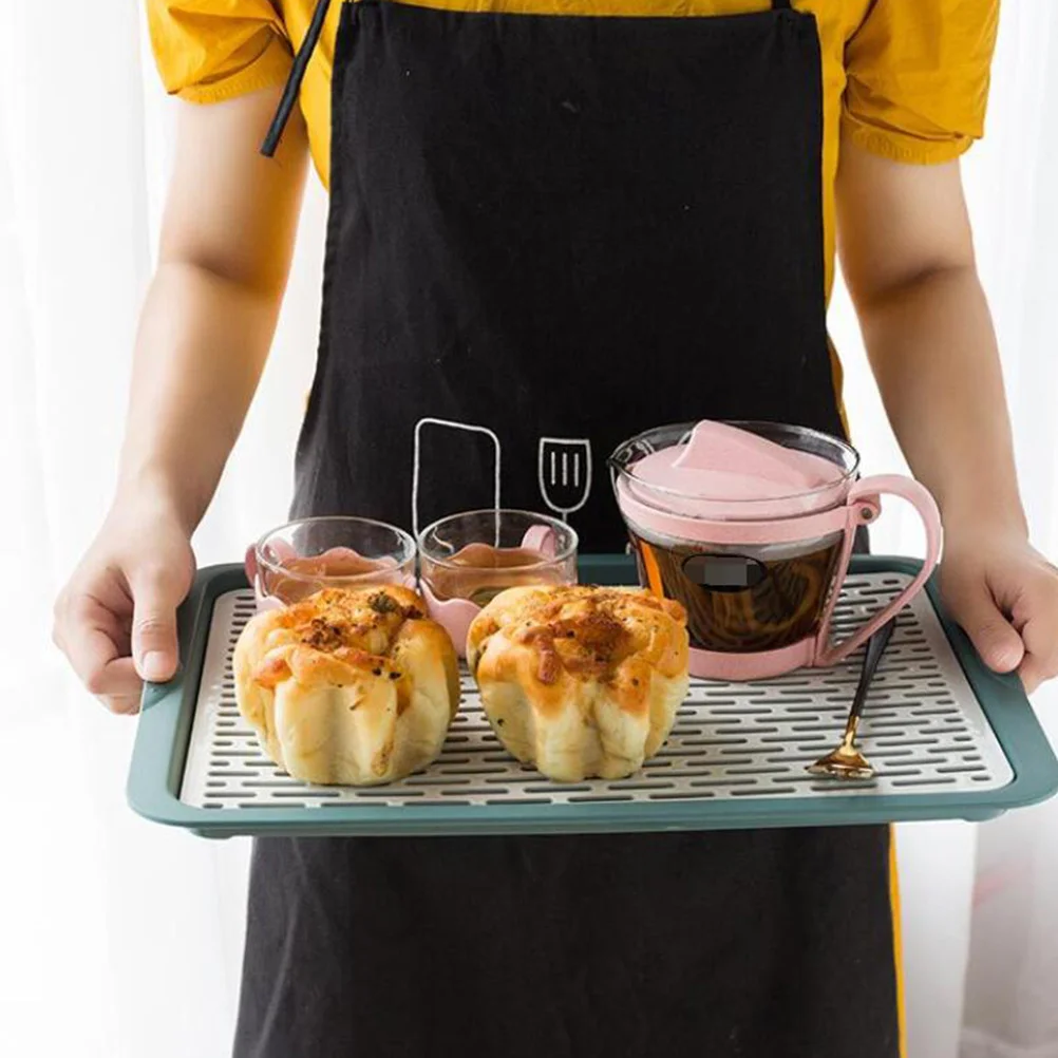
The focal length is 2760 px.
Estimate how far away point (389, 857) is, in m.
1.395
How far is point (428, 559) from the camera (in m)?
1.269
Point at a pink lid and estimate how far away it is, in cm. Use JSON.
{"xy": [735, 476], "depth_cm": 122.4}
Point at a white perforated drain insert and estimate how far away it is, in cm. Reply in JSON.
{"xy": [700, 738], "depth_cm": 119.1}
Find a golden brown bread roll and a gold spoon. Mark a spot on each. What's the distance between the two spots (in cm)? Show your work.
Golden brown bread roll: at (347, 684), depth ~ 117.0 cm
Gold spoon: at (848, 747), depth ~ 116.9 cm
Gap in the image plane ~ 21.3 cm
Depth gap = 117.0 - 116.9 = 0.1 cm
Straight-line distance = sqrt(gap in the image plane**2 + depth gap**2) = sqrt(21.3**2 + 0.1**2) = 21.3 cm
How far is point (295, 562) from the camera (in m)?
1.275
